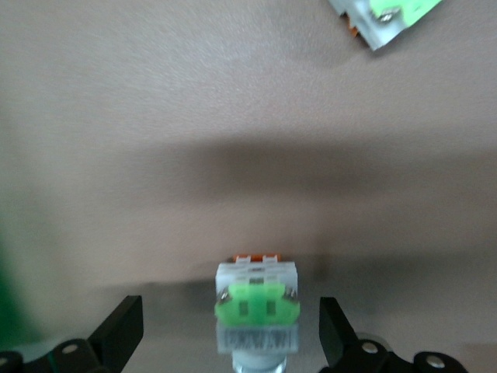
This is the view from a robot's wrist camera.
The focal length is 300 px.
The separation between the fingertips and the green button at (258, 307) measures 4 cm.
